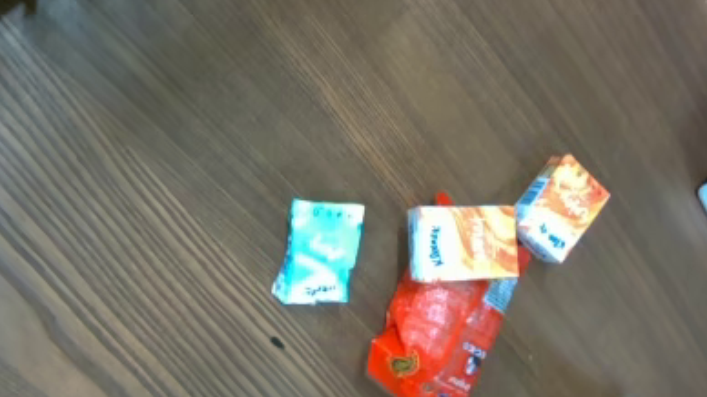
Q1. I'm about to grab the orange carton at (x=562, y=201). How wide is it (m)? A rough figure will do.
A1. 0.08 metres.

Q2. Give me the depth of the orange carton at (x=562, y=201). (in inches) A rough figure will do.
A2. 18 inches.

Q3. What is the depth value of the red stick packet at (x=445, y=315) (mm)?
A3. 431 millimetres.

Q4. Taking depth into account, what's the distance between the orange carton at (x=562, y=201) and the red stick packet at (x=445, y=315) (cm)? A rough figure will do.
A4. 14 centimetres.

